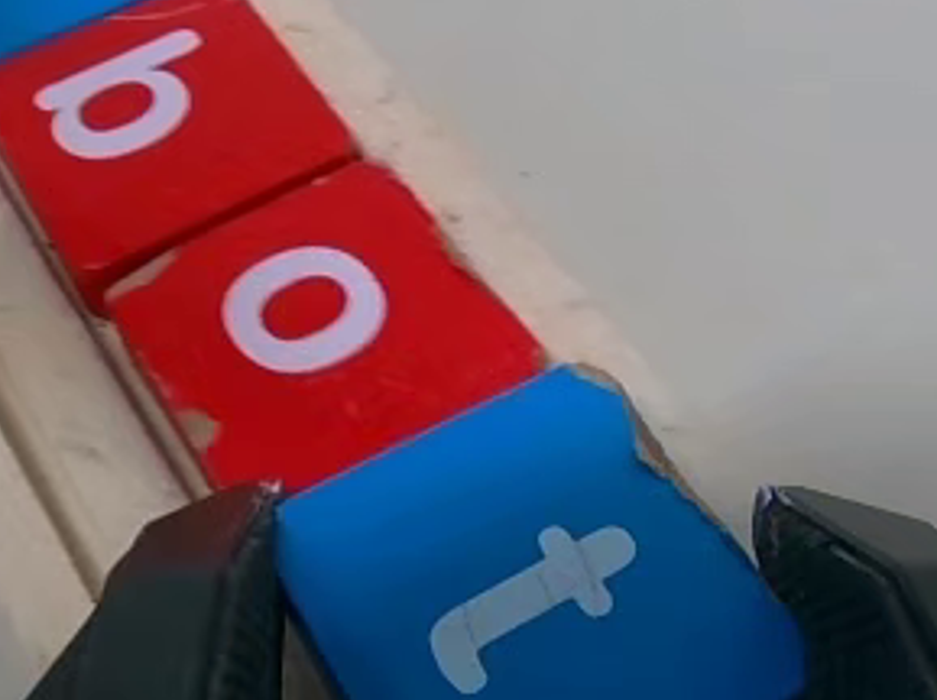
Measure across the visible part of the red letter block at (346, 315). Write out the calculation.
Real span ≈ 3.0 cm
Edge pixels: (165, 406), (455, 261)
Apparent span = √((455 - 165)² + (406 - 261)²) = 324 px
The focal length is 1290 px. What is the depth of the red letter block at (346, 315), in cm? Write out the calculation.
Depth = focal length × real span / apparent span = 1290 × 3.0 / 324 = 11.9 cm
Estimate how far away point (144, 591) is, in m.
0.086
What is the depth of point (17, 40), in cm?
13.9
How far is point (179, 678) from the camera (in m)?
0.076
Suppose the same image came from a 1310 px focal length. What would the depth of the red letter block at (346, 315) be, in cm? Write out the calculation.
Depth = focal length × real span / apparent span = 1310 × 3.0 / 324 = 12.1 cm
